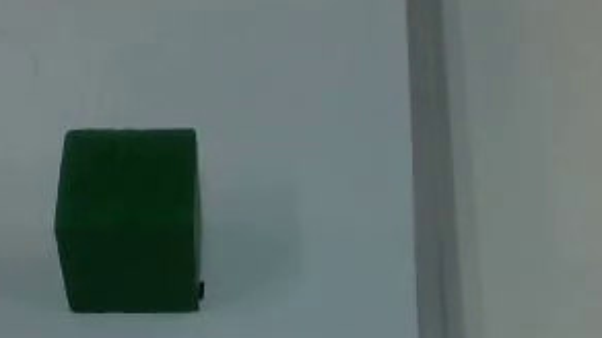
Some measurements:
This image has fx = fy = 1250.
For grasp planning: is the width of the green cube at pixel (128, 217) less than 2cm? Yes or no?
No.

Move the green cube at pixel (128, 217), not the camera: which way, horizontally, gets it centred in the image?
right

